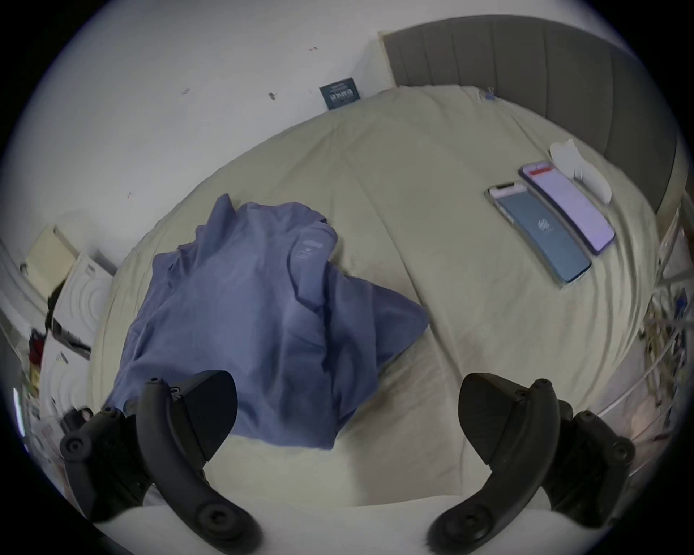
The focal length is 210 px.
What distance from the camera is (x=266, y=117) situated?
2.427ft

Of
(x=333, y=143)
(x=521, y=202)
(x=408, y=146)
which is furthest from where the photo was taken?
(x=333, y=143)

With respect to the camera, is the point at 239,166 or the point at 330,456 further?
the point at 239,166

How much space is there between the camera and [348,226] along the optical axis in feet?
0.76

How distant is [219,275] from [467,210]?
31.4cm

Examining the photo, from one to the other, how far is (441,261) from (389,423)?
5.58 inches

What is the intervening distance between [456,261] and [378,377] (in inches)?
4.77

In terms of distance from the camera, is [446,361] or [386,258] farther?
[386,258]

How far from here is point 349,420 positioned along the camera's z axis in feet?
0.42

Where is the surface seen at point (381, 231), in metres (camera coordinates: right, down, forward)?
(0.036, -0.049, 0.212)

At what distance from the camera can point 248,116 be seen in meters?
0.70

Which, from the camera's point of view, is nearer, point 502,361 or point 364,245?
point 502,361

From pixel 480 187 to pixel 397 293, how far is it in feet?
0.62

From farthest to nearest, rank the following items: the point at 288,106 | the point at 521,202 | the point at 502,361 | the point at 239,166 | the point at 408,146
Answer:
1. the point at 288,106
2. the point at 239,166
3. the point at 408,146
4. the point at 521,202
5. the point at 502,361

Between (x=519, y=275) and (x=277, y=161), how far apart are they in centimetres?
53.1

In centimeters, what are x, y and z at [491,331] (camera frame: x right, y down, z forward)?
(11.1, 4.2, 13.0)

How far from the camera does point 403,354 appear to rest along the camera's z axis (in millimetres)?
143

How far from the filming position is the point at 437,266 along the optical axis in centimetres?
17.3

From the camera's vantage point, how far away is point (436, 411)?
0.12m

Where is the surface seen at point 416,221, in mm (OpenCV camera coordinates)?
(74, -60, 206)

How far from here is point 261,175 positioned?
42.2cm

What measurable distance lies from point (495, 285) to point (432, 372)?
0.09 m

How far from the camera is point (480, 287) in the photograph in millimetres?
151
